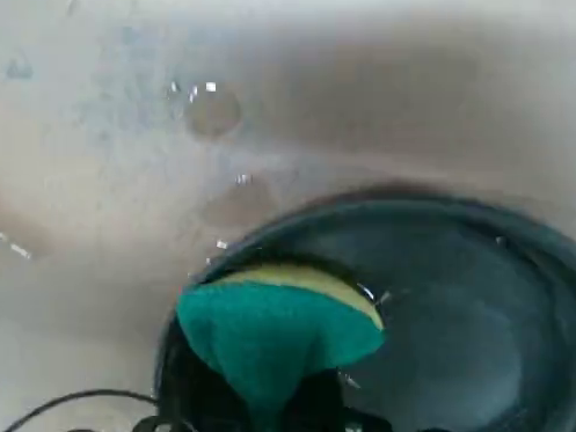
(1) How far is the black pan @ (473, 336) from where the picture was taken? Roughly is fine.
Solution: 0.16 m
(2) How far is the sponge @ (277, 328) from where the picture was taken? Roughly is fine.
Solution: 0.12 m
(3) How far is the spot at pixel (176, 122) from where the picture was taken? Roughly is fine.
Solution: 0.14 m
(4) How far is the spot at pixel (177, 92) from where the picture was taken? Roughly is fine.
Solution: 0.14 m
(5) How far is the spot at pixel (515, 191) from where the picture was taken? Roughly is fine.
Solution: 0.14 m
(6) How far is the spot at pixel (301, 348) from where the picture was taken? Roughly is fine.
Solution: 0.12 m
